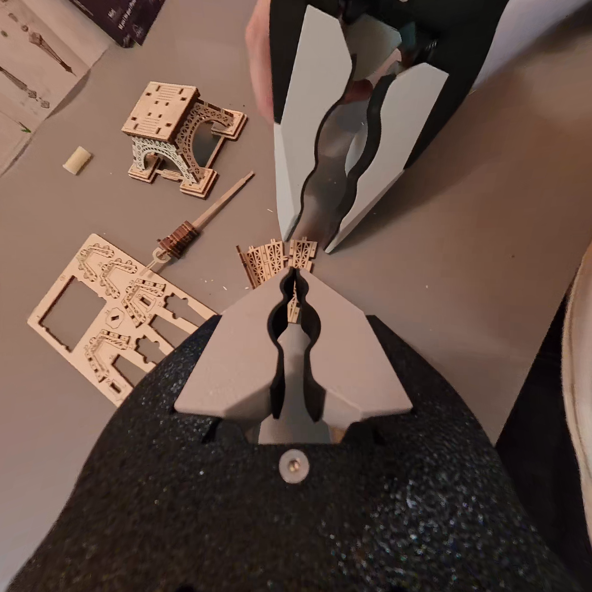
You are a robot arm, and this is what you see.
- the spot at (410, 38) camera depth: 10.8 cm
- foreground pick, the spot at (476, 115) vs the spot at (478, 387): The spot at (478, 387)
- distance camera to the spot at (277, 122): 11.8 cm
- how much farther the spot at (236, 333) is than the spot at (519, 546): 4.6 cm
- depth reading for the spot at (561, 160): 15.8 cm
- the spot at (236, 333) to the spot at (478, 387) dist: 13.8 cm
